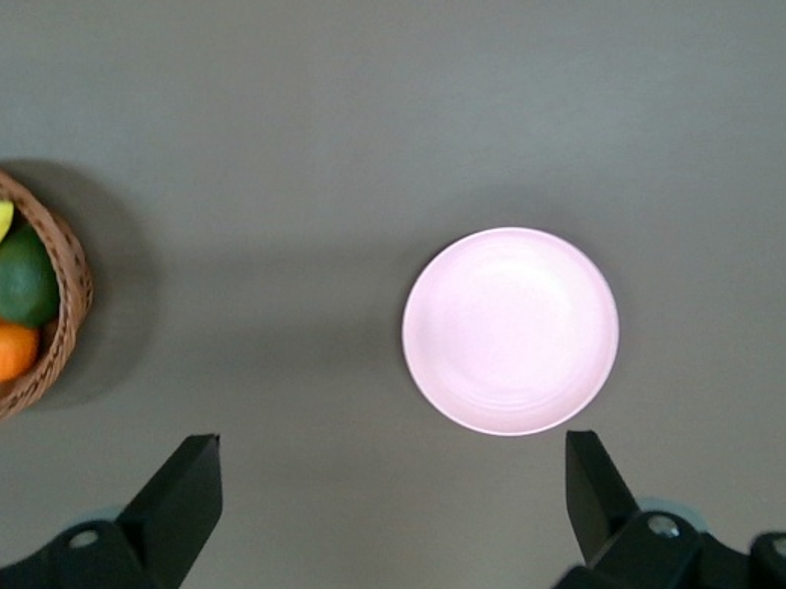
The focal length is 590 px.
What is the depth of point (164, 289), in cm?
57.3
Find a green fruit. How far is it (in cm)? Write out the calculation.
Pixel: (20, 286)
Edges: (0, 245), (40, 325)
Apparent size = sqrt((40 - 0)^2 + (325 - 245)^2) = 89 px
Physical size: about 7.7 cm
Distance from the camera = focal length * physical size / apparent size = 590 * 7.7 / 89 = 51.0 cm
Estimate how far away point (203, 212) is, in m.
0.56
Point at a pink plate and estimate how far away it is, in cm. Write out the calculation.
Pixel: (511, 311)
Edges: (403, 331), (617, 331)
Apparent size = 617 - 403 = 214 px
Physical size: about 19.7 cm
Distance from the camera = focal length * physical size / apparent size = 590 * 19.7 / 214 = 54.3 cm
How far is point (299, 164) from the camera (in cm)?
55.7
